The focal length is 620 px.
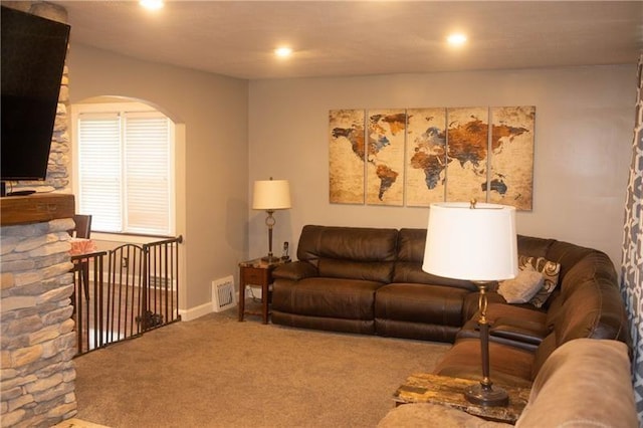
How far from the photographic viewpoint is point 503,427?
7.95 feet

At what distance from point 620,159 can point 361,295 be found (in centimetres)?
266

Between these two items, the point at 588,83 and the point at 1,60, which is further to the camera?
the point at 588,83

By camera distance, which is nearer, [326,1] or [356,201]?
[326,1]

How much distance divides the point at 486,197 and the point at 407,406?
151 inches

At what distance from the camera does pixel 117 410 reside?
12.9 feet

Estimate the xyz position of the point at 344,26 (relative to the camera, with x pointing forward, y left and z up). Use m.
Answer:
(4.11, -0.15, 1.24)

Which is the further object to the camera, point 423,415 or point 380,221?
point 380,221

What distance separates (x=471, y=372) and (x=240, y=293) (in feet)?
10.9

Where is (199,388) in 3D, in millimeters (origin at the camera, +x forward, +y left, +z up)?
(4336, 853, -1217)

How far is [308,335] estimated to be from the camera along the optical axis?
5684mm

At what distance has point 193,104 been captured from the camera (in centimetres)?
611

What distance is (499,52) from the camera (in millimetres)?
5055

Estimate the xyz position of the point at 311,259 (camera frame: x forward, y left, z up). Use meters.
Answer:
(6.48, 0.10, -0.48)

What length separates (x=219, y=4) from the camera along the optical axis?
141 inches

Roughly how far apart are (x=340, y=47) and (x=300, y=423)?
282 centimetres

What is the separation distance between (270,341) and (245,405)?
1.44m

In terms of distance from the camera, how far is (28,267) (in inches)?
134

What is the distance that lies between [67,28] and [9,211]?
1.02 m

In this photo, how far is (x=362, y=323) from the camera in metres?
5.62

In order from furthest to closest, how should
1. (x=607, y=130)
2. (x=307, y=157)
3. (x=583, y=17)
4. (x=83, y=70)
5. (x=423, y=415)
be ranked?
(x=307, y=157) → (x=607, y=130) → (x=83, y=70) → (x=583, y=17) → (x=423, y=415)

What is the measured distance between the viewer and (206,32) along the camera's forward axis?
4332 millimetres

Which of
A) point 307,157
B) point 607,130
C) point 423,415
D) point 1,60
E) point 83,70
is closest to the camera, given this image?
point 423,415
